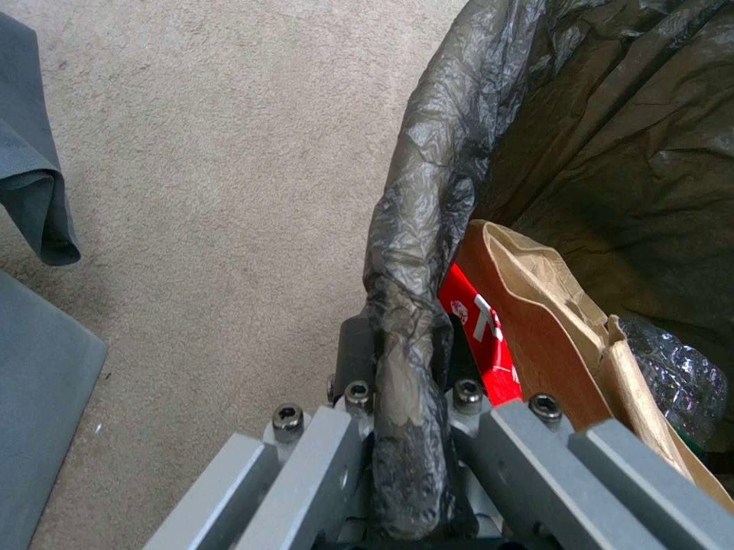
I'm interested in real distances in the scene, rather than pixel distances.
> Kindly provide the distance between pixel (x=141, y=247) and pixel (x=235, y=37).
253 mm
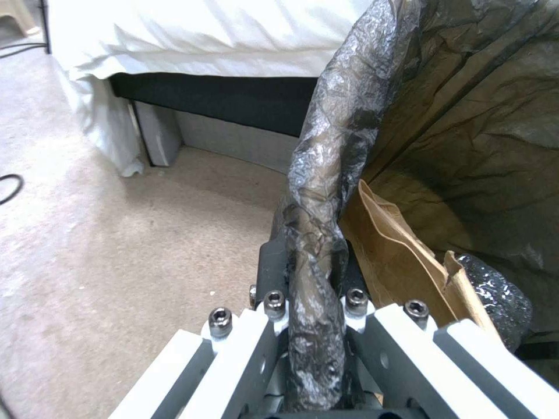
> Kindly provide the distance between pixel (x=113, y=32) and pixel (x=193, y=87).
166 mm
